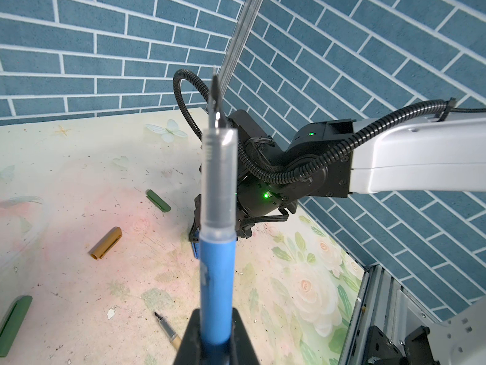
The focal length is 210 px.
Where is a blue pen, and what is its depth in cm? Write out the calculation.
Location: (220, 273)
Edges: (200, 219), (235, 219)
Size in pixels = 235 - 200 = 35 px
Physical size ~ 1.1 cm
Depth = focal length * physical size / size in pixels = 210 * 1.1 / 35 = 6.6 cm
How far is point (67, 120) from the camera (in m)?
0.46
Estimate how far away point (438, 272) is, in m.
0.52
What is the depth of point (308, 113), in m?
0.59
